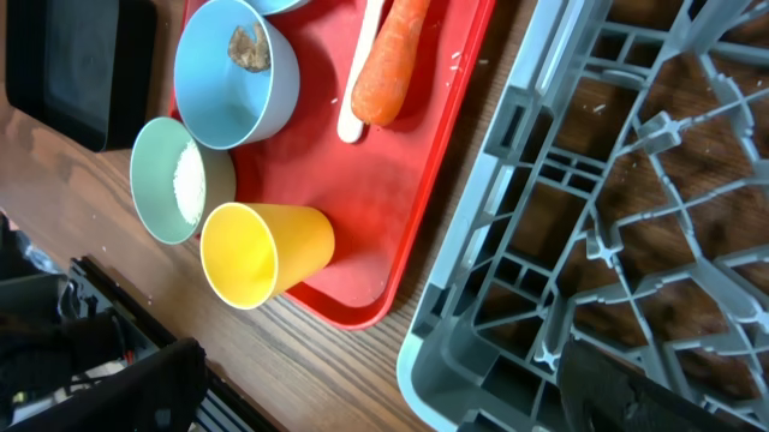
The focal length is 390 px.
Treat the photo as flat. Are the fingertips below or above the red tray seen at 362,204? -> The fingertips appear below the red tray seen at 362,204 in the photo.
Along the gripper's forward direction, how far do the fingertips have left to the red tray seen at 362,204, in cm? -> Something like 22.0 cm.
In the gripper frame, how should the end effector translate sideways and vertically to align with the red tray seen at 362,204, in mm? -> Aligning the claw with the red tray seen at 362,204 in the gripper's frame takes 16 mm to the left and 53 mm down.
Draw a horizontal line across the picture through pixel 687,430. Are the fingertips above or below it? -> The fingertips appear above pixel 687,430 in the picture.
